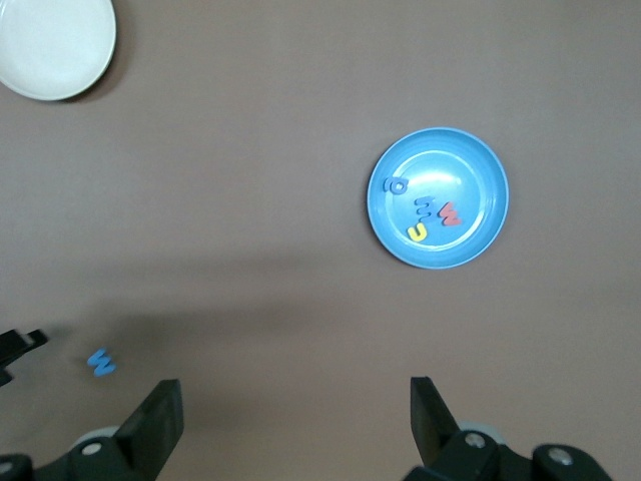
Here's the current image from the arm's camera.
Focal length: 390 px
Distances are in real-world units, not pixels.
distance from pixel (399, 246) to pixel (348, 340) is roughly 0.162 metres
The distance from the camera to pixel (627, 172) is 0.549 metres.
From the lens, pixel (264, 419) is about 0.600 metres away.
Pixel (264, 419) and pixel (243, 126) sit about 0.445 metres from each other.
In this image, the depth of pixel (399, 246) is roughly 0.556 metres.
